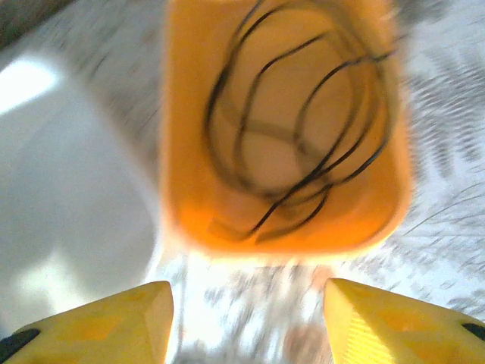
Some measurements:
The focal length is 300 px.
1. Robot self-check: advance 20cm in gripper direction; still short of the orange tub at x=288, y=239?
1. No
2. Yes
1.
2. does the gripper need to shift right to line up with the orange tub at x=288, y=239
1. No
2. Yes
2.
